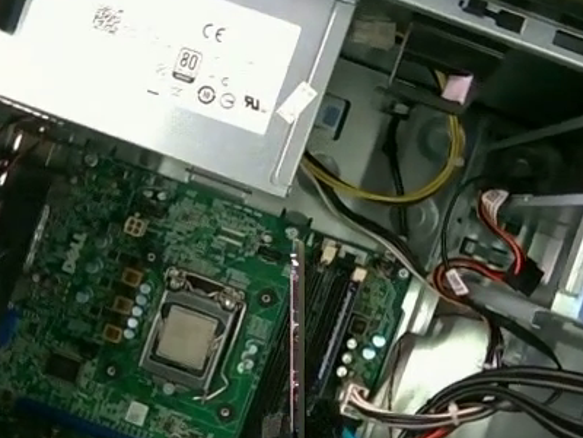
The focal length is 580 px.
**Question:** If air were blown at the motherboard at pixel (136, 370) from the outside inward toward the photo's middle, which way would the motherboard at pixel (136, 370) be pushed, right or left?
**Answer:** right

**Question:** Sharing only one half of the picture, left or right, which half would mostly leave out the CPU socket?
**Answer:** right

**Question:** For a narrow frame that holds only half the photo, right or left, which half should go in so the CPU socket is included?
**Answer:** left

